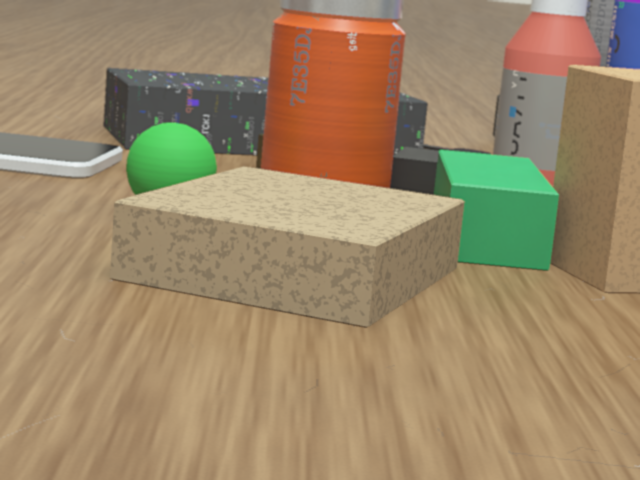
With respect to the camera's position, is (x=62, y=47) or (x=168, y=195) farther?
(x=62, y=47)

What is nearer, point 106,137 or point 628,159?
point 628,159

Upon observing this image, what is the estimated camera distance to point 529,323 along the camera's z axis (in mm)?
477

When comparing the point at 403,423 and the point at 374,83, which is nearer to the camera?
the point at 403,423

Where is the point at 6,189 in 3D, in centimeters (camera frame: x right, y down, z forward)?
(-14.3, -2.3, 63.1)

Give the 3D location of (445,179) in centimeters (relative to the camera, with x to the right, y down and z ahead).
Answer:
(5.4, -2.6, 59.3)

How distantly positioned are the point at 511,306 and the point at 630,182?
72mm

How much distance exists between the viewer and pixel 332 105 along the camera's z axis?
0.623m

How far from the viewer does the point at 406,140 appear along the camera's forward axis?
0.825 m

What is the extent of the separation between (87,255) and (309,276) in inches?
4.10

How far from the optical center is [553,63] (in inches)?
28.84

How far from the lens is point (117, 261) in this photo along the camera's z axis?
48.1cm

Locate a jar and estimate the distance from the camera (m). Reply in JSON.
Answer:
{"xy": [334, 90], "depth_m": 0.621}

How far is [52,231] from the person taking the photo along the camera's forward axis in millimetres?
552

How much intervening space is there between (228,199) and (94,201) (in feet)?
0.463

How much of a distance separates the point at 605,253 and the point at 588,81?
70 millimetres

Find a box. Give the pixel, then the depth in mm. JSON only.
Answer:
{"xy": [500, 209], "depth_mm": 558}

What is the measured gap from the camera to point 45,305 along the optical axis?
17.46 inches

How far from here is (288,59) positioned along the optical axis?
0.628 metres
